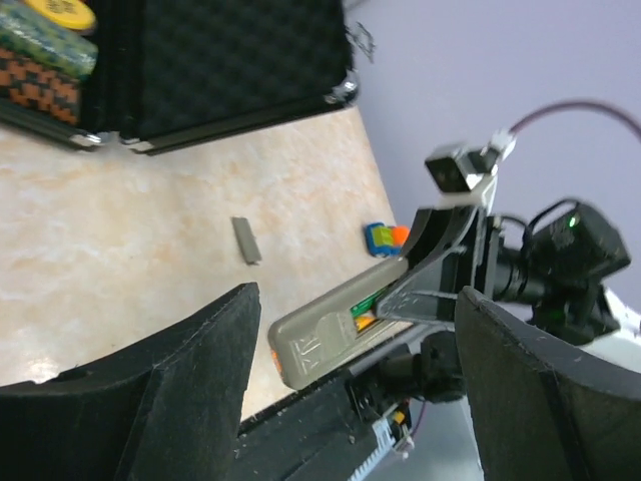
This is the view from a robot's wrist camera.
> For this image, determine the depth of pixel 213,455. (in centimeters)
It's roughly 10.8 cm from the lens.
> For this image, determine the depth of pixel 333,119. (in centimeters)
It's roughly 80.0 cm from the lens.
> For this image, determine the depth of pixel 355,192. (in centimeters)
It's roughly 77.7 cm from the lens.
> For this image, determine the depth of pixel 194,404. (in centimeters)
It's roughly 9.5 cm from the lens.
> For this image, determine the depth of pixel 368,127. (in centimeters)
It's roughly 97.2 cm from the lens.
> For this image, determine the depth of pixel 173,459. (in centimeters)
It's roughly 8.5 cm from the lens.
